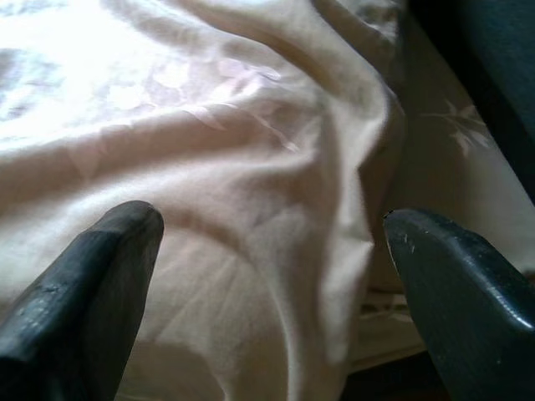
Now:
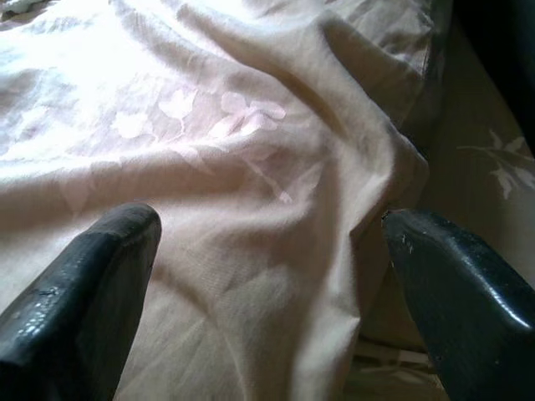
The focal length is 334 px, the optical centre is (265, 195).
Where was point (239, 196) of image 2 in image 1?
[251, 147]
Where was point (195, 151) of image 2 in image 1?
[204, 109]
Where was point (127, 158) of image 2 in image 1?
[137, 120]
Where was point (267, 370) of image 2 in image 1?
[297, 297]
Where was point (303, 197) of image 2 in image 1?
[309, 145]
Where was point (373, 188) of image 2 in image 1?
[369, 131]
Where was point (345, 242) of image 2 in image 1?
[350, 183]
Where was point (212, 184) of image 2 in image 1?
[224, 138]
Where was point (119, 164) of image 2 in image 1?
[130, 126]
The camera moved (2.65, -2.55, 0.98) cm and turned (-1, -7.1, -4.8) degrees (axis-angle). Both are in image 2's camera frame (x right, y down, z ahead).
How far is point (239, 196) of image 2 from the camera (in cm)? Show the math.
Same point in image 1: (251, 147)
Lens distortion: small
Without the rotation = (251, 147) rotated by (1, 7.1, 4.8) degrees = (297, 142)
Parallax in x = 297 - 239 = 58 px
Pixels from centre = 297 - 265 = 32 px
Depth = (focal length · move right - pixels from centre · move ahead) / parallax = (334 · 2.65 - 32 · 0.98) / 58 = (885.1 - 31.36) / 58 = 853.74 / 58 = 14.7 cm
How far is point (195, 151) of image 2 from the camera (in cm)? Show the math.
Same point in image 1: (204, 109)
Lens distortion: small
Without the rotation = (204, 109) rotated by (1, 7.1, 4.8) degrees = (253, 101)
Parallax in x = 253 - 195 = 58 px
Pixels from centre = 253 - 265 = -12 px
Depth = (focal length · move right - pixels from centre · move ahead) / parallax = (334 · 2.65 - (-12) · 0.98) / 58 = (885.1 - (-11.76)) / 58 = 896.86 / 58 = 15.5 cm
